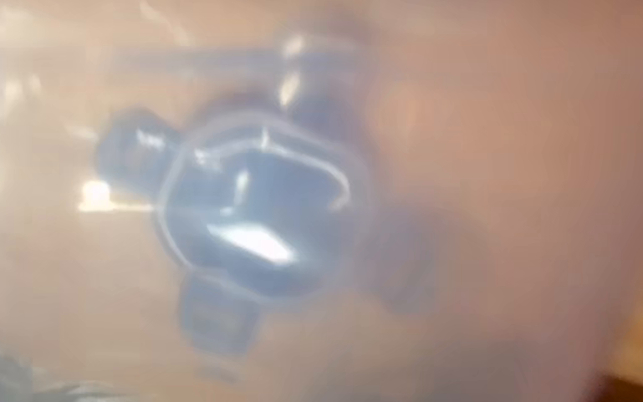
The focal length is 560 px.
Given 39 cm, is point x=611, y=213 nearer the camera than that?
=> yes
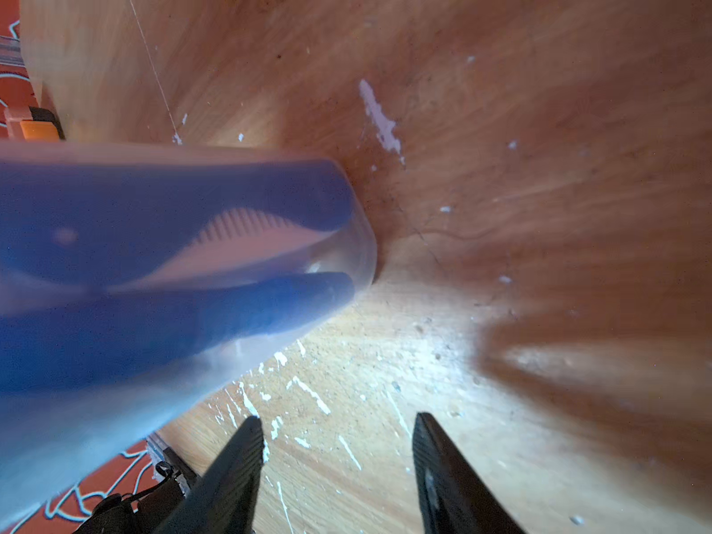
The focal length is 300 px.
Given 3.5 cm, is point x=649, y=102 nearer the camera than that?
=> no
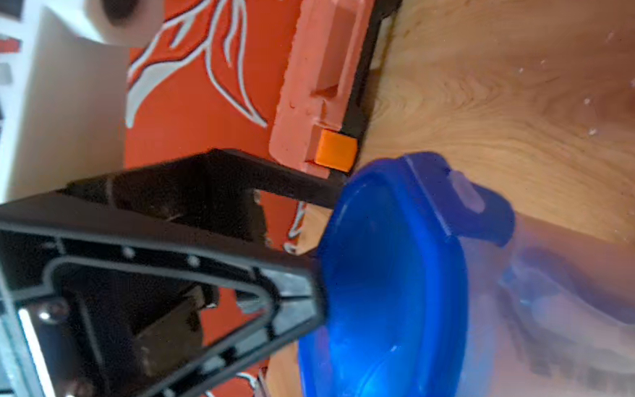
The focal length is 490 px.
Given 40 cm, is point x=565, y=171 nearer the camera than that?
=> yes
